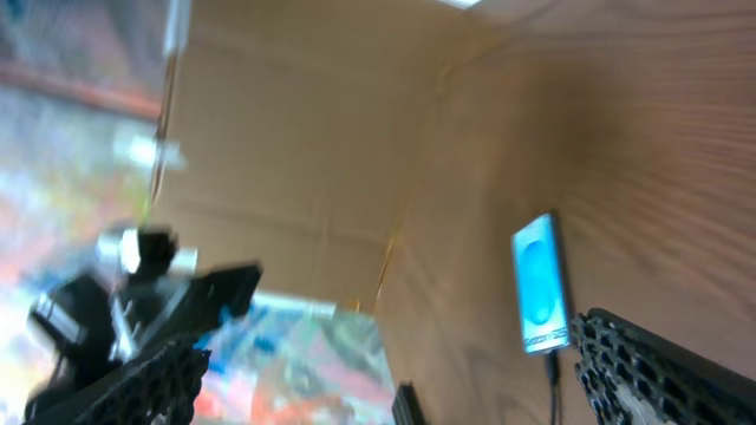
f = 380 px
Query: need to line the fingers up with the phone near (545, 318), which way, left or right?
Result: Should be right.
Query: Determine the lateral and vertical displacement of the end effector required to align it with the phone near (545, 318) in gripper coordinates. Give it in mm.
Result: It's 172 mm to the right and 189 mm down in the gripper's frame.
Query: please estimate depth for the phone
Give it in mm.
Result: Roughly 388 mm.
